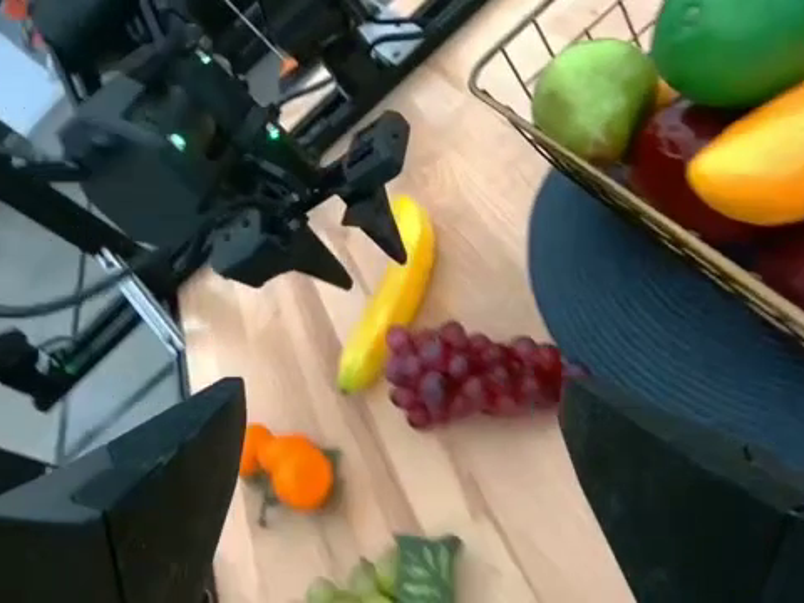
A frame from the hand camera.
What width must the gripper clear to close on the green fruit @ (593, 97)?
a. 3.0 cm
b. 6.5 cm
b
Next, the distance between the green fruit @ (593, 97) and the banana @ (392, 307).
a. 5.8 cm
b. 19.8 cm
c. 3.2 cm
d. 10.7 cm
b
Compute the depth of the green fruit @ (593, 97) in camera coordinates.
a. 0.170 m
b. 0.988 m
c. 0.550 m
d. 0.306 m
d
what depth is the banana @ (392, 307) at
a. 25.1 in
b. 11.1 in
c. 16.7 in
c
